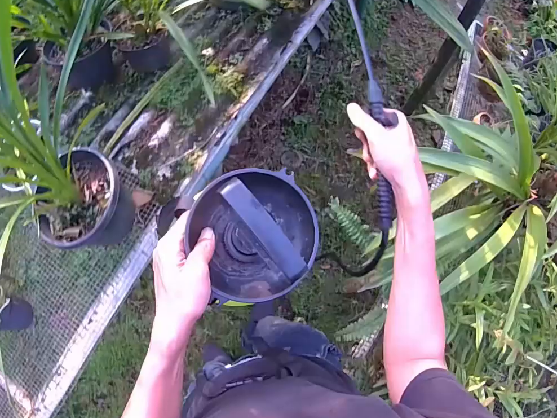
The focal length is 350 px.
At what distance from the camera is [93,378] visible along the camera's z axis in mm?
1187

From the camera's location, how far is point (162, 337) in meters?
0.325

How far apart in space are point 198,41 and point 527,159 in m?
0.920

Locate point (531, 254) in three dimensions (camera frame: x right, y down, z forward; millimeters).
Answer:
(449, 75, 483)

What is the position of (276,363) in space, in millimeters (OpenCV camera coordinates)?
(4, 234, 495)

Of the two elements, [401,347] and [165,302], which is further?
[401,347]

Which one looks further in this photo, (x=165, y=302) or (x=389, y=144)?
(x=389, y=144)

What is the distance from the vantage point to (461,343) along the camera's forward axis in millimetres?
623

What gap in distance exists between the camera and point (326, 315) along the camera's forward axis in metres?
1.485

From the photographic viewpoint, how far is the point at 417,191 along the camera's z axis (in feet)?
1.211

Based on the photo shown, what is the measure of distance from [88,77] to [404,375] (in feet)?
3.496

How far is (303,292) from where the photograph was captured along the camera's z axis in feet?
4.826

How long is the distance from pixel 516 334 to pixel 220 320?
3.623ft

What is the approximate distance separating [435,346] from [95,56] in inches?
43.77

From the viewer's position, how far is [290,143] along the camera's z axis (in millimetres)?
1550

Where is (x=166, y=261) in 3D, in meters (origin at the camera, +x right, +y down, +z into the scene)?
(-0.112, 0.054, 0.336)

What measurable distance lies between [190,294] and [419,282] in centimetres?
26.0

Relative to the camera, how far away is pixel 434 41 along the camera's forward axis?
1.925 m

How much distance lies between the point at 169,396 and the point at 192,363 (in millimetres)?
1125

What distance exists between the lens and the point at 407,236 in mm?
392
